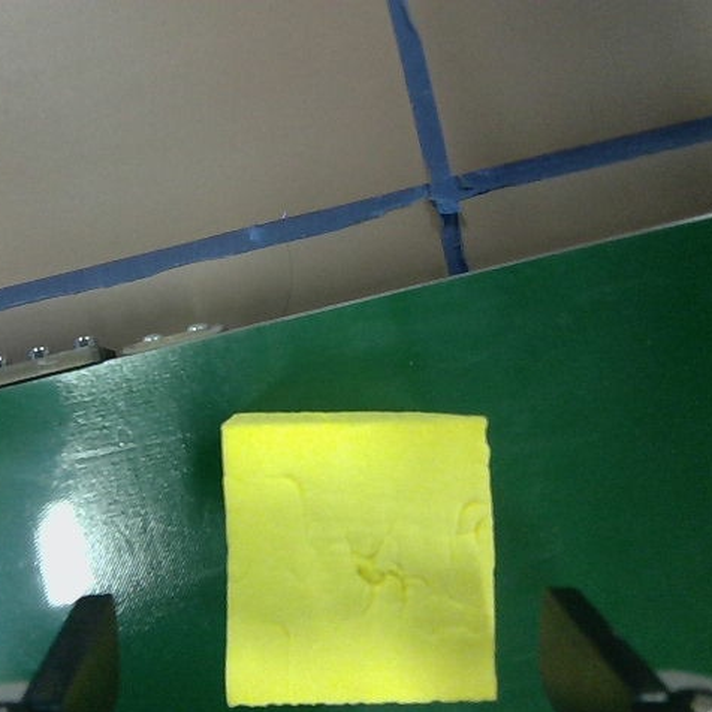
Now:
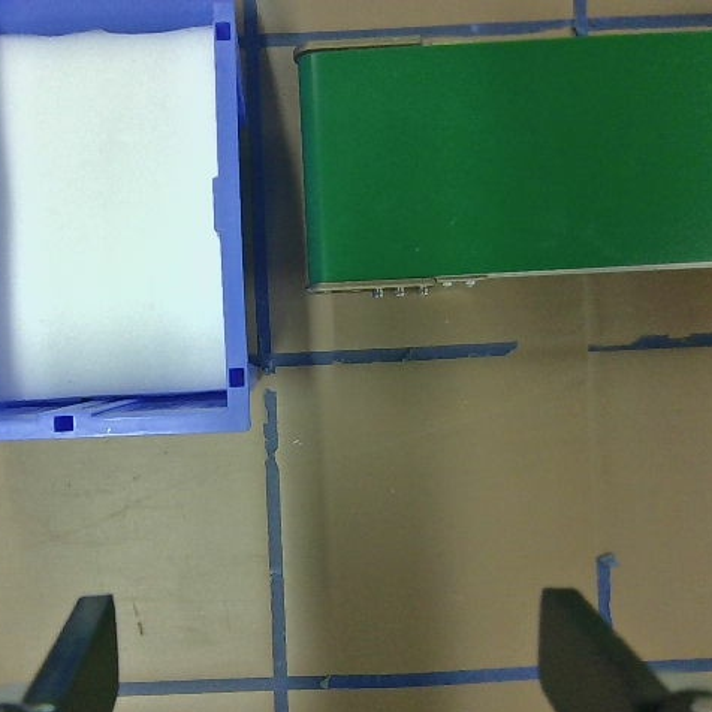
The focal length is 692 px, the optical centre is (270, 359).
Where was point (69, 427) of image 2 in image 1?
out of view
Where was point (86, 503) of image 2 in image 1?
out of view
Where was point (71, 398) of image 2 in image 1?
out of view
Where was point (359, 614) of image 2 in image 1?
out of view
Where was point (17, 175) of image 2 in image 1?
out of view
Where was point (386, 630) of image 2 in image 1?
out of view
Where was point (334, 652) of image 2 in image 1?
out of view
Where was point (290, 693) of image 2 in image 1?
out of view
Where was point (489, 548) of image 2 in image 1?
out of view
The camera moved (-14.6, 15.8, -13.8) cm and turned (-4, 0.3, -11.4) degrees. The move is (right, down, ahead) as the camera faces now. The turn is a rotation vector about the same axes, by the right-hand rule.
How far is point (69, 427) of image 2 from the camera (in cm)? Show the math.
Same point in image 1: out of view, so can't triangulate
Estimated depth ~ 40.1 cm
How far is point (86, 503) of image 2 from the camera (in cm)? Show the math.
Same point in image 1: out of view, so can't triangulate
Estimated depth ~ 52.0 cm
